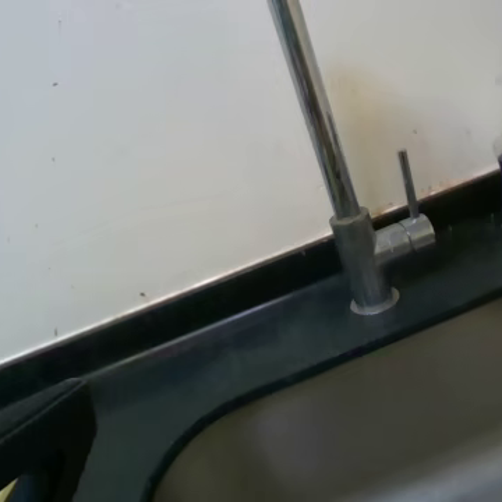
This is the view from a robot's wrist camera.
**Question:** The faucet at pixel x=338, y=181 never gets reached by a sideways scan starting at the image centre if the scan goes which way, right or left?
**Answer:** left

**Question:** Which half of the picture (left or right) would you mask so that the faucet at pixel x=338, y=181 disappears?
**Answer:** right

